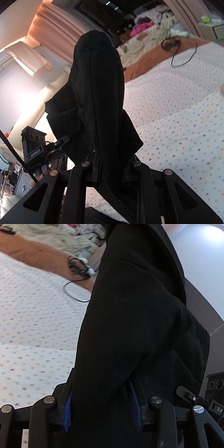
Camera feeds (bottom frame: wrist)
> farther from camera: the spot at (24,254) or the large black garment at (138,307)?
the spot at (24,254)
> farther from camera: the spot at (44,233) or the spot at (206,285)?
the spot at (206,285)
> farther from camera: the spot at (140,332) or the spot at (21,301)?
the spot at (21,301)
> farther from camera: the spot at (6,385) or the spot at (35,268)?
the spot at (35,268)
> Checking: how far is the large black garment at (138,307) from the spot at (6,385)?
313 millimetres
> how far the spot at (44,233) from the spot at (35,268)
505 millimetres
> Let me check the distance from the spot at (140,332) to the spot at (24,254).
690 millimetres
